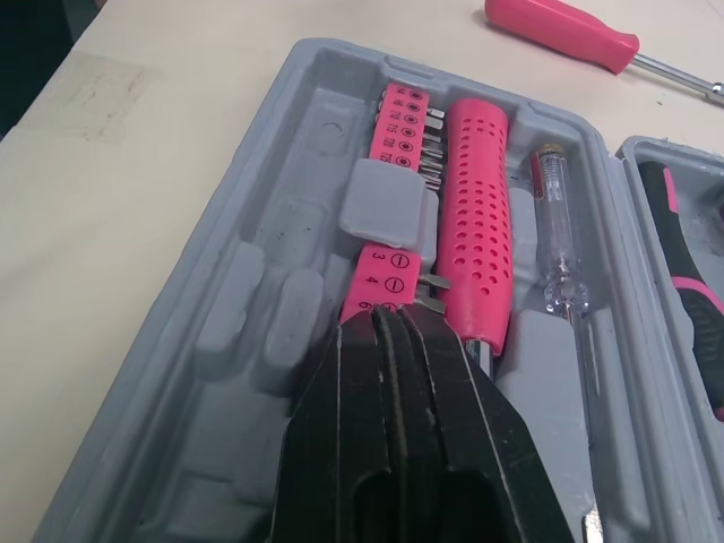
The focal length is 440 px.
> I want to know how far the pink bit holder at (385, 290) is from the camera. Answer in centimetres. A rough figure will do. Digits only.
11
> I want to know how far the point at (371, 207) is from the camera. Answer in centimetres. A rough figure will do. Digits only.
12
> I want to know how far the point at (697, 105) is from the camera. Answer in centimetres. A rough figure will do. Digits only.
23
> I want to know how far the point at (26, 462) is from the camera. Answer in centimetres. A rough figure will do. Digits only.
9
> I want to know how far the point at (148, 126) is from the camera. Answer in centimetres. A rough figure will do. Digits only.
14
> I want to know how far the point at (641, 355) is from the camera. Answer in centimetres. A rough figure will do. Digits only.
11
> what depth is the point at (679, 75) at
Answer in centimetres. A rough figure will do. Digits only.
24
